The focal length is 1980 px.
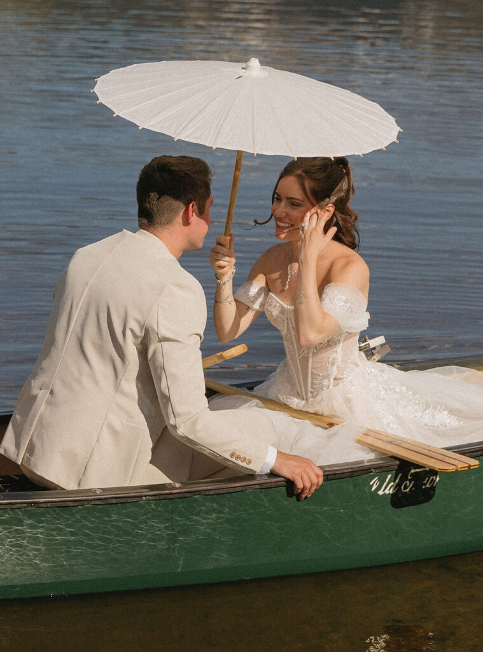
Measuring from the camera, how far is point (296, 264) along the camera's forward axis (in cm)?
877

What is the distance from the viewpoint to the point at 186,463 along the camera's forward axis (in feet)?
25.1

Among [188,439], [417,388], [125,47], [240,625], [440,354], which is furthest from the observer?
[125,47]

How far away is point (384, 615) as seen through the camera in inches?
320

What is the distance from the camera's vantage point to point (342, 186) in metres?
8.27

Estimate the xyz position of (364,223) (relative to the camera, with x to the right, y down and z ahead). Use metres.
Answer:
(1.23, -1.02, 19.77)

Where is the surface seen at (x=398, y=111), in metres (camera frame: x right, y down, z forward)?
(2.46, -3.36, 31.09)

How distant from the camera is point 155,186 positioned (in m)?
6.69

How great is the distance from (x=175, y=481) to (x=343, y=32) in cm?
4487

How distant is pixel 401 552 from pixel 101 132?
1882cm

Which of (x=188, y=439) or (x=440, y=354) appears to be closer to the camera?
(x=188, y=439)

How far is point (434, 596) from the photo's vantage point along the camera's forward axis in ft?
27.5

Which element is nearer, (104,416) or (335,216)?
(104,416)

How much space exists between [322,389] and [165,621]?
1.44 m

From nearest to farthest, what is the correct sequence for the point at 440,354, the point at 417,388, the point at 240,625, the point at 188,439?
the point at 188,439 < the point at 240,625 < the point at 417,388 < the point at 440,354

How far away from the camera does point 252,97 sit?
732cm

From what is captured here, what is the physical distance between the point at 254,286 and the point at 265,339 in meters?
5.34

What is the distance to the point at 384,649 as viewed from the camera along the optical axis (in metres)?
7.70

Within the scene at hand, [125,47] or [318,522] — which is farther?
[125,47]

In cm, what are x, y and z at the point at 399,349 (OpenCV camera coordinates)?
(113, 17, 1413)

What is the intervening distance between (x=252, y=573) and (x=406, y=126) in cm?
2152

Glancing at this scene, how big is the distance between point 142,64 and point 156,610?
7.45ft

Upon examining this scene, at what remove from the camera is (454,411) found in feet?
30.7
